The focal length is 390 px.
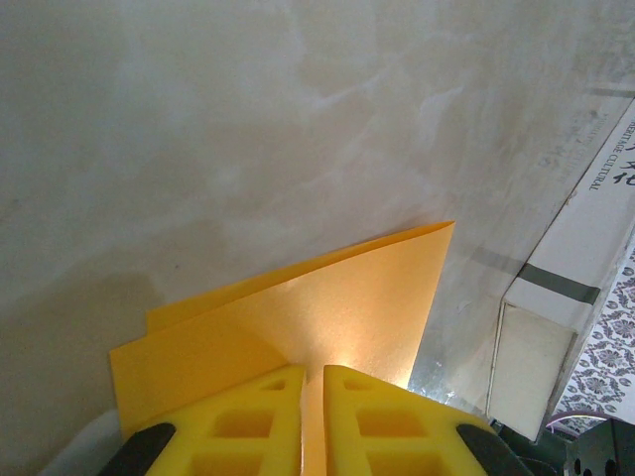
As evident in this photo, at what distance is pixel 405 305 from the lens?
122 millimetres

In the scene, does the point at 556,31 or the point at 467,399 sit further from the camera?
the point at 467,399

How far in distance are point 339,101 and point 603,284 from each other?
218mm

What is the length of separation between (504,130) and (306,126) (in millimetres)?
99

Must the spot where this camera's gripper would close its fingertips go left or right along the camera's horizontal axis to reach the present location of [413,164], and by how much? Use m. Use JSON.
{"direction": "right", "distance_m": 0.025}

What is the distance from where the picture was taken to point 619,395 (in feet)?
2.052

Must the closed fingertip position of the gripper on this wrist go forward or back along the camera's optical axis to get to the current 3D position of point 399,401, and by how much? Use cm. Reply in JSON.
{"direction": "back", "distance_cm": 2.2}

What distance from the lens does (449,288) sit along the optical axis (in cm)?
15.3

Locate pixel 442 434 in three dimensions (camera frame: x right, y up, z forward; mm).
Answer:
(21, -30, 61)

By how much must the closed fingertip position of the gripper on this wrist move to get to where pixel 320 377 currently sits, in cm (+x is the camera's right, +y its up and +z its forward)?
(0.2, -0.1, 0.7)

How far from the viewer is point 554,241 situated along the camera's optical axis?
24.2cm

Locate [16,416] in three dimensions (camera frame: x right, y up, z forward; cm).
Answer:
(-3.8, -2.3, 5.0)

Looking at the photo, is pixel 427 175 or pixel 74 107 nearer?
pixel 74 107

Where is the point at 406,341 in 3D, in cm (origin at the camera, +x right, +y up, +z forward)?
(3.3, -3.4, 13.3)

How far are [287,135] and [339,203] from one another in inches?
0.87

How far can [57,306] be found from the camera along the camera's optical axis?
0.159ft

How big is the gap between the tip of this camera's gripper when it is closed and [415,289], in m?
0.047

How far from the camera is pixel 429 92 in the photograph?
0.093m

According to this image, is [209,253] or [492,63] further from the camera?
[492,63]

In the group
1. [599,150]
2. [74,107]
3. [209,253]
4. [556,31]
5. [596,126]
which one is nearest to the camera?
[74,107]

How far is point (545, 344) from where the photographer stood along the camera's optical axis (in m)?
0.222

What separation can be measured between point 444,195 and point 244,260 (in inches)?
2.95

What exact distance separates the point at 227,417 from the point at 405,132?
0.072 m

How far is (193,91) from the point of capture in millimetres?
52

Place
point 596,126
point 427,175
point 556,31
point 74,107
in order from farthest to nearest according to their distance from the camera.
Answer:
point 596,126, point 556,31, point 427,175, point 74,107

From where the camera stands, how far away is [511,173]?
159 mm
